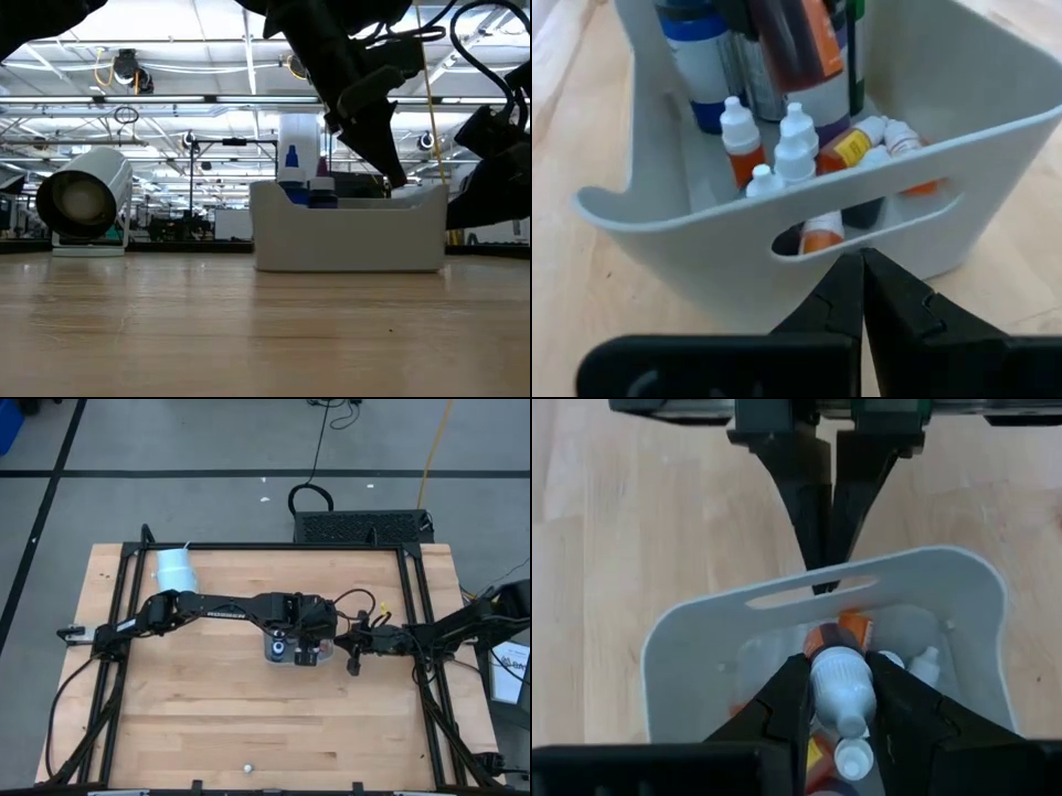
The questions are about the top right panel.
Operator: How much deeper does pixel column 650, row 211 sit in the image than the pale bin @ column 991, row 144, in inches?
Robot: 1.8 inches
Operator: please estimate depth for pixel column 542, row 362
Use inches.
Robot: 5.7 inches
Operator: What is the distance between the camera and pixel column 846, row 291, in inches?
Robot: 2.9 inches
Operator: What is the Euclidean distance between the pale bin @ column 991, row 144 and pixel column 941, row 38, in inches?
Robot: 3.4 inches
Operator: How far is pixel column 962, row 261 from where the picture was taken, in inches?
Robot: 5.8 inches
